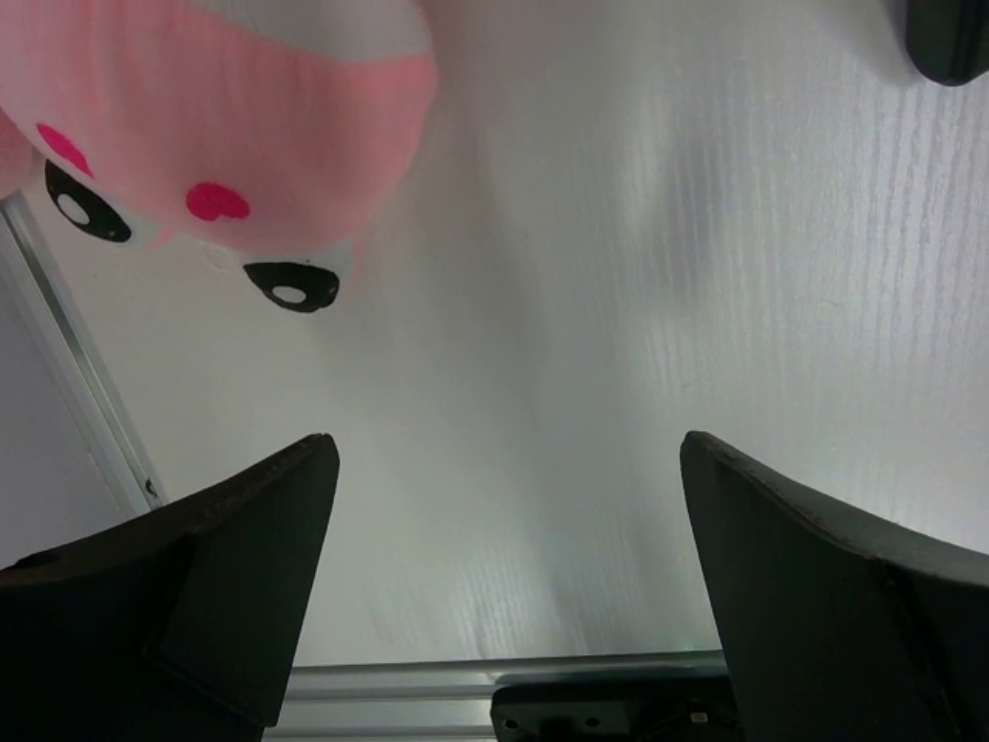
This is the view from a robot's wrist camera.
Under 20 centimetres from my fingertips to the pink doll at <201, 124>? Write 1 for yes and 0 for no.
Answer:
1
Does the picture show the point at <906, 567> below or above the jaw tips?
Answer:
below
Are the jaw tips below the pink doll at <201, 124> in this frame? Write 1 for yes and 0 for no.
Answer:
1
